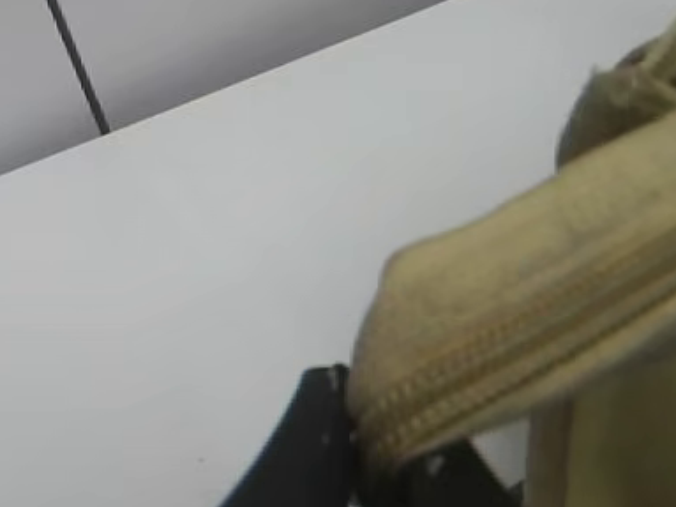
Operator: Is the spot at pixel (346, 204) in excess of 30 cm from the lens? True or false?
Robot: true
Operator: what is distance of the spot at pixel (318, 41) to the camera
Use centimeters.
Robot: It's roughly 53.9 cm from the lens.
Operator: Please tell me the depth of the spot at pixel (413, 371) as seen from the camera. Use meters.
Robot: Roughly 0.099 m from the viewpoint.
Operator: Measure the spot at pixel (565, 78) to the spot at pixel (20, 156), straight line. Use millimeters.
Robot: Estimated: 294 mm.
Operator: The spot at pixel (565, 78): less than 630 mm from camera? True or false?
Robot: true
